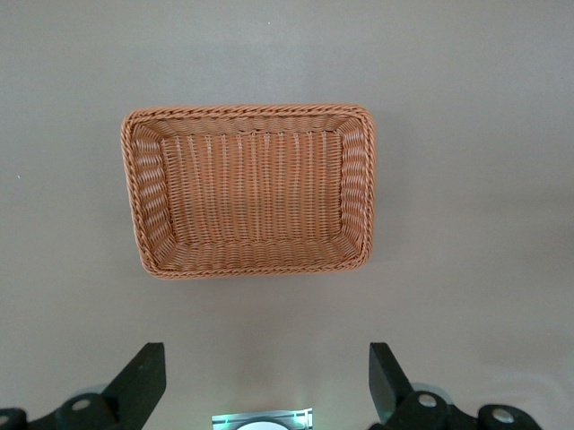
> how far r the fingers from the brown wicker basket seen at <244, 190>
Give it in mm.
399
